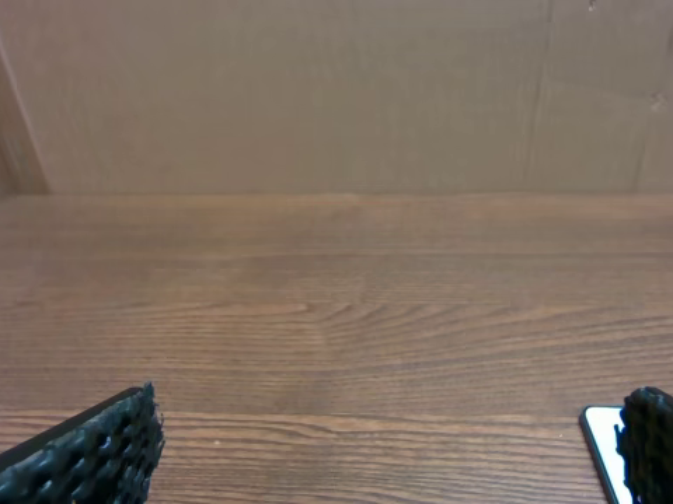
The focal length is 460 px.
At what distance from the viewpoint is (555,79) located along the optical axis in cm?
52.4

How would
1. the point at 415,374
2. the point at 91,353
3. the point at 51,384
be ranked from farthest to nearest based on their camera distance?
the point at 91,353, the point at 51,384, the point at 415,374

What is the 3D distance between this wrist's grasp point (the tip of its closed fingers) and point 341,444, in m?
0.199

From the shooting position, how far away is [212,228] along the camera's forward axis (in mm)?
553

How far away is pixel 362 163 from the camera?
60.3cm

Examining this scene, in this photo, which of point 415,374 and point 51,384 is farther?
point 51,384

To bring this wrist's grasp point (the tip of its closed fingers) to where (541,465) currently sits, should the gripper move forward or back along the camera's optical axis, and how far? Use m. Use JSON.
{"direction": "forward", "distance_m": 0.155}

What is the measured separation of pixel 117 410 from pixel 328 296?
32.9cm

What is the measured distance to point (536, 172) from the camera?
580 mm

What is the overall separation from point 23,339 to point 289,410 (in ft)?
0.805

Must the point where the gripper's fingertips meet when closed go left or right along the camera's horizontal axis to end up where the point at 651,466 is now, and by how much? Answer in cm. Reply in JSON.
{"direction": "right", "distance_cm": 4.5}

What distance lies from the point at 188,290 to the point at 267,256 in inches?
3.35

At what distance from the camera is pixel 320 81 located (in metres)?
0.562

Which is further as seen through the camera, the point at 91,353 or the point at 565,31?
the point at 565,31

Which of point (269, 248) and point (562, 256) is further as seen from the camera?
point (269, 248)

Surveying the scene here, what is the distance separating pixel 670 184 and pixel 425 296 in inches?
16.43

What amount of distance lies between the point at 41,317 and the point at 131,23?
0.356 m

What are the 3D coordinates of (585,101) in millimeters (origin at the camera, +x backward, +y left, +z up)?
(-531, -306, 185)

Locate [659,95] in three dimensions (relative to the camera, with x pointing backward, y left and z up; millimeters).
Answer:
(-516, -393, 191)

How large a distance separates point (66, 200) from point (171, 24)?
28.5 centimetres

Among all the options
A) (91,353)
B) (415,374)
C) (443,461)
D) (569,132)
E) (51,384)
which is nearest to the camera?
(443,461)

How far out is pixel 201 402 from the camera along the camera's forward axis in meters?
0.316

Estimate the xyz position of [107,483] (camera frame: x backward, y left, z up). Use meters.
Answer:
(-0.086, 0.041, -0.042)

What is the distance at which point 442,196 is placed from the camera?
1.939 feet

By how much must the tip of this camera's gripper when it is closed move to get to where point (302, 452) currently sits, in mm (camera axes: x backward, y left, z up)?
(-179, 28, -86)

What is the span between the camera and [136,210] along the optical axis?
613mm

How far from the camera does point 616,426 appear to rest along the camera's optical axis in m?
0.082
